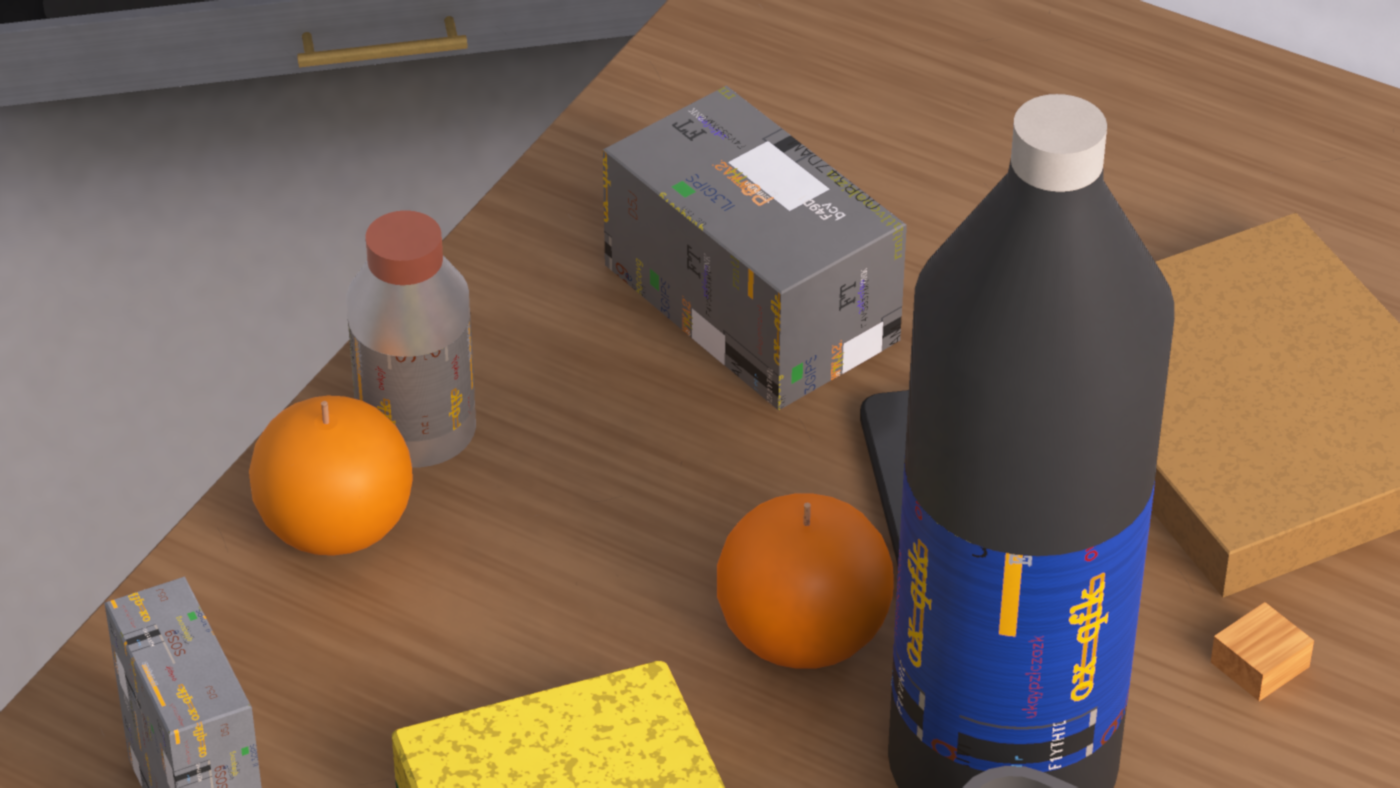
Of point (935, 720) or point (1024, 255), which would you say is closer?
point (1024, 255)

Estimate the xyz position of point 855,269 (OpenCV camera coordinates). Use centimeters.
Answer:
(6.4, -5.1, 153.9)

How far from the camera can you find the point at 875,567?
142.7 centimetres

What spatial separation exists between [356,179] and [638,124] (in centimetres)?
140.3

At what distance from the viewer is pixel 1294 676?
1.455 metres

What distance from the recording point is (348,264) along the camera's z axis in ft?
9.837

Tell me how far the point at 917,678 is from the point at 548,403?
0.267m

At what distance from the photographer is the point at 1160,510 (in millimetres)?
1511

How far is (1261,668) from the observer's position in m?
1.438

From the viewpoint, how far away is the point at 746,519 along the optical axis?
144.1 centimetres

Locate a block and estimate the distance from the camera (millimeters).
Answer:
[1262, 651], 1444 millimeters

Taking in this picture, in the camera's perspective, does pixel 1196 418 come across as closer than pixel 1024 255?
No

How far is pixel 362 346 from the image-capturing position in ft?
4.920

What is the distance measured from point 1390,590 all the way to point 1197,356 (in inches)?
5.12

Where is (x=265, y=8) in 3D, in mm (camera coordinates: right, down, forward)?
(-343, -304, 2963)

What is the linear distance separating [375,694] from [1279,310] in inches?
16.34

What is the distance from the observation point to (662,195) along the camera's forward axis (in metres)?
1.558

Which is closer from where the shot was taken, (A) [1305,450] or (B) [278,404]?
(A) [1305,450]
